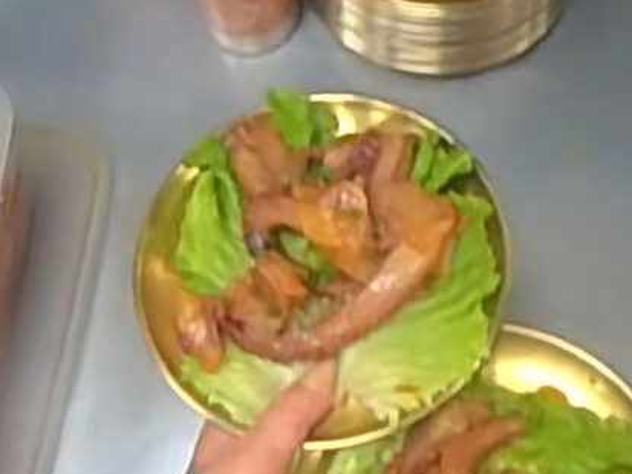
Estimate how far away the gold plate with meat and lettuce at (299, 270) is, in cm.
50.6
